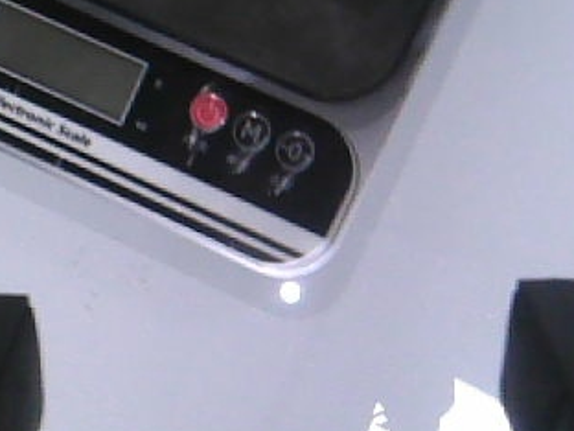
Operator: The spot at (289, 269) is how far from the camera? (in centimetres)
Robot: Roughly 27.6 centimetres
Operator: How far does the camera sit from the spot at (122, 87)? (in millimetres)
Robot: Roughly 274 millimetres
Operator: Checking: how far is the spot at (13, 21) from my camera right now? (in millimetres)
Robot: Roughly 276 millimetres
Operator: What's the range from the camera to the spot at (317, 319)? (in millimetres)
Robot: Roughly 302 millimetres
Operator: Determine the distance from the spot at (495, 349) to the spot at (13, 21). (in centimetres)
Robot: Roughly 18.3 centimetres
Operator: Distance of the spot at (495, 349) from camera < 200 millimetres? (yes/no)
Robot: No
